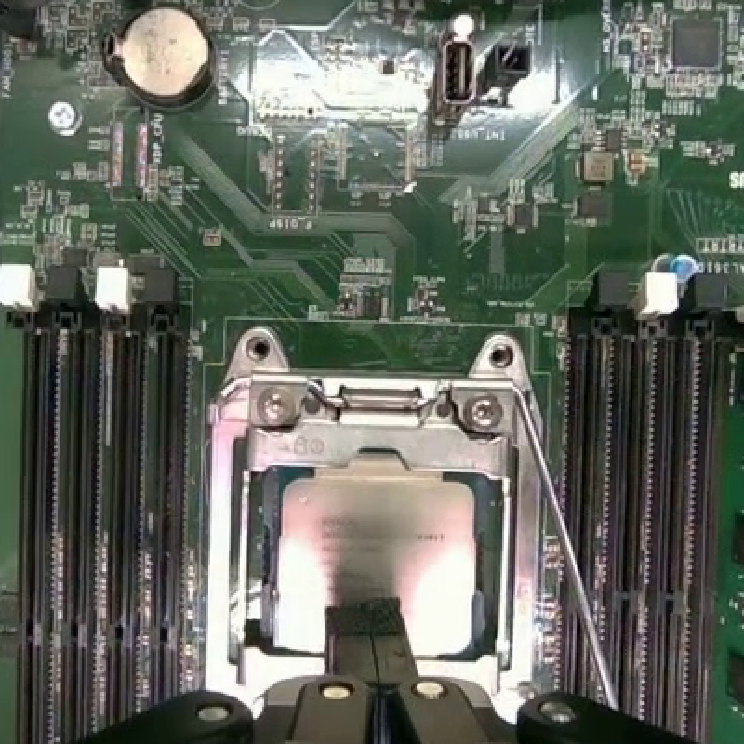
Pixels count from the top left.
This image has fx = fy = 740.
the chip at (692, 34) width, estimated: 1 cm.
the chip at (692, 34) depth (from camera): 17 cm.
